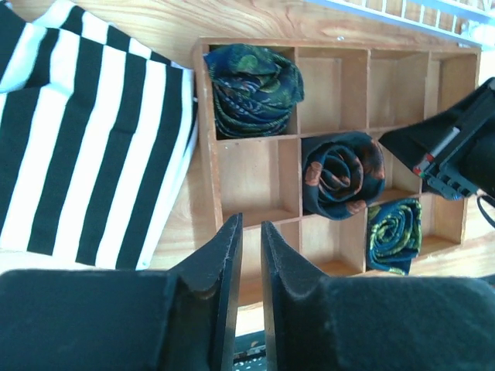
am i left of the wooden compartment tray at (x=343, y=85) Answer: Yes
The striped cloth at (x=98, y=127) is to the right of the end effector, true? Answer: No
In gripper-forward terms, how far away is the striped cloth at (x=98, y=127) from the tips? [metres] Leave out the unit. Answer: 0.122
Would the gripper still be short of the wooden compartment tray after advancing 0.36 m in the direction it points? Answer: No
